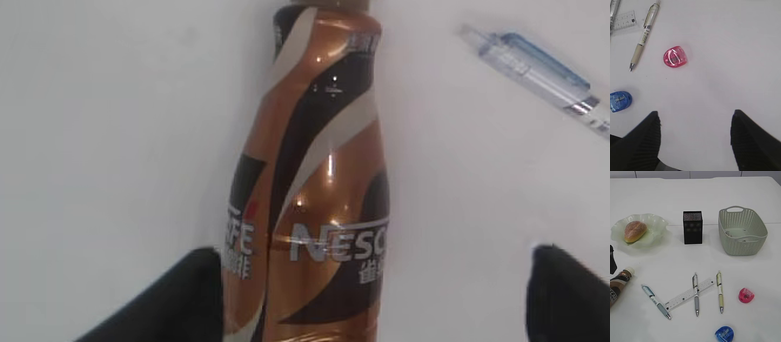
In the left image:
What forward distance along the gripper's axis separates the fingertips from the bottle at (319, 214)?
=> About 61 millimeters
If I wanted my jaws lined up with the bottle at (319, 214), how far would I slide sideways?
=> Left by 17 millimeters
